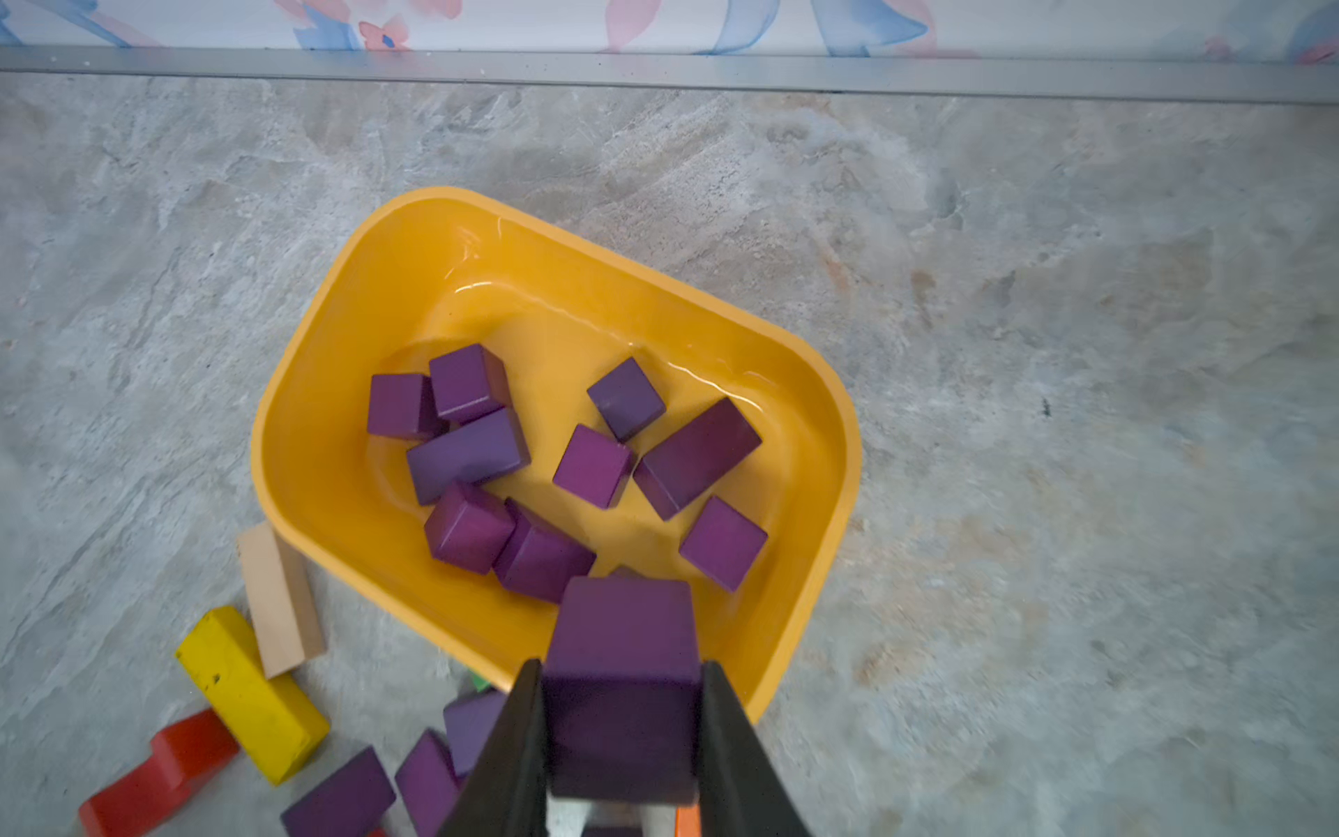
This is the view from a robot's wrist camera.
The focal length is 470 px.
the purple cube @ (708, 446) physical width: 2.7 centimeters
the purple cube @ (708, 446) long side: 5.6 centimeters
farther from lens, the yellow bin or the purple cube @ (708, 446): The yellow bin
